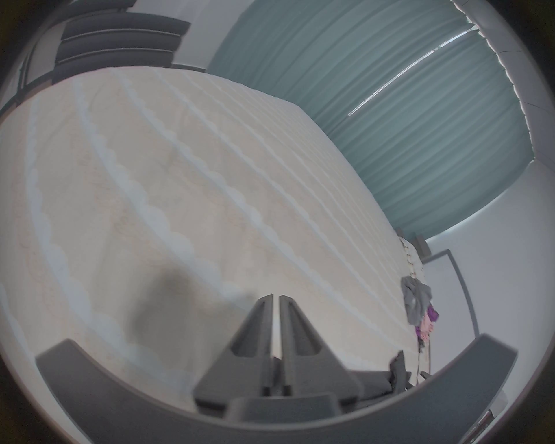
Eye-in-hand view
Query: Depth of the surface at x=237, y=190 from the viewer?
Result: Close to 17.0cm.
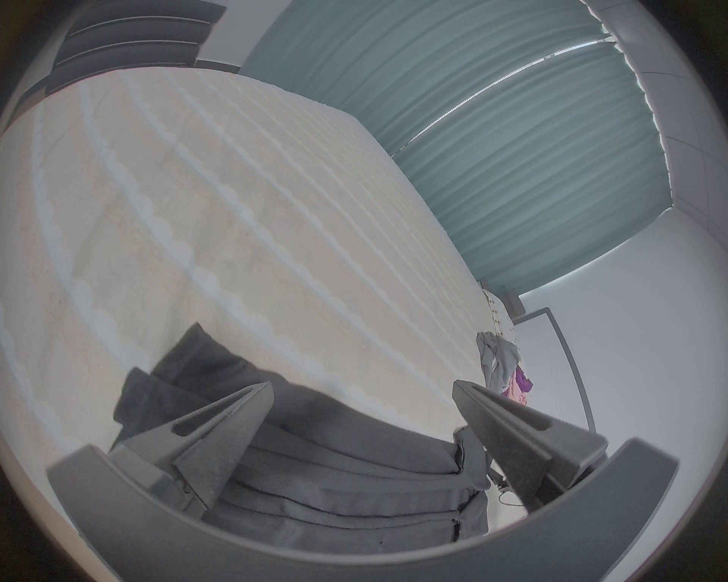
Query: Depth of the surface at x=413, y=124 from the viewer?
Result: Close to 111.7cm.
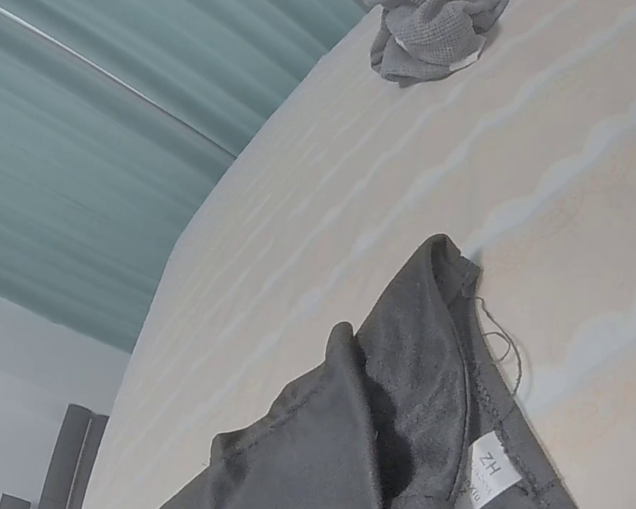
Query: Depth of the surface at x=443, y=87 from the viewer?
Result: Close to 30.1cm.
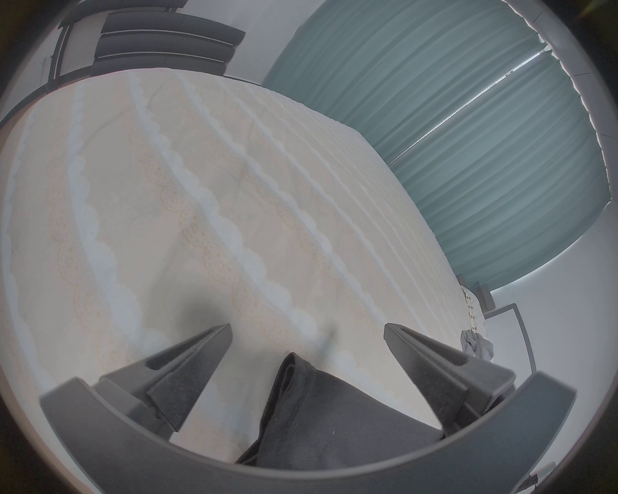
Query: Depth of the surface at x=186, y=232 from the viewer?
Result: Close to 9.3cm.
